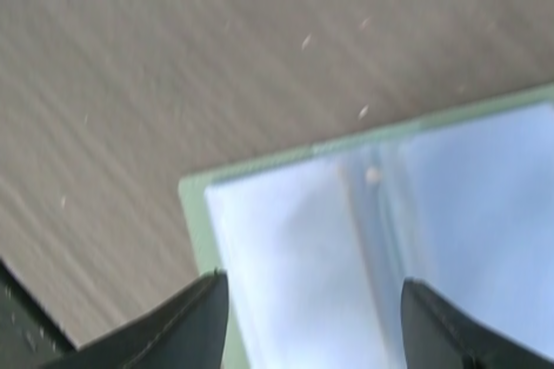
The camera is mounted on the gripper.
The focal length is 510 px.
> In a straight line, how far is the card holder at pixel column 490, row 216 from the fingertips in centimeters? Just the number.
7.7
